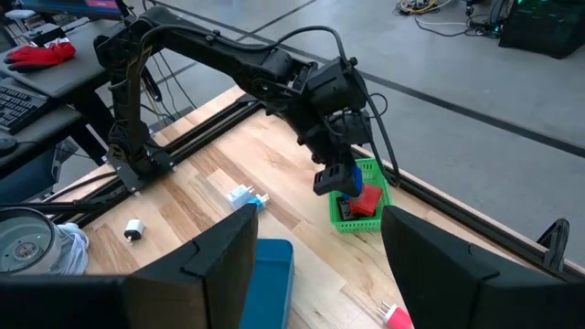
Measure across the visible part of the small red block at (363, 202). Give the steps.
Physical size ≈ 6.3 cm
Edge pixels: (358, 214), (371, 184)
Apparent size = sqrt((371 - 358)^2 + (214 - 184)^2) = 33 px
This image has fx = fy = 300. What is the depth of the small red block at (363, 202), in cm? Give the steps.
Distance = focal length * physical size / apparent size = 300 * 6.3 / 33 = 57.3 cm
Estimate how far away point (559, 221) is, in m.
0.488
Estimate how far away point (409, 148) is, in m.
1.897
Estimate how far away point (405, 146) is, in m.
1.913
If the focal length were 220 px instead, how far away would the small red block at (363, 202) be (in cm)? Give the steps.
Distance = focal length * physical size / apparent size = 220 * 6.3 / 33 = 42.0 cm
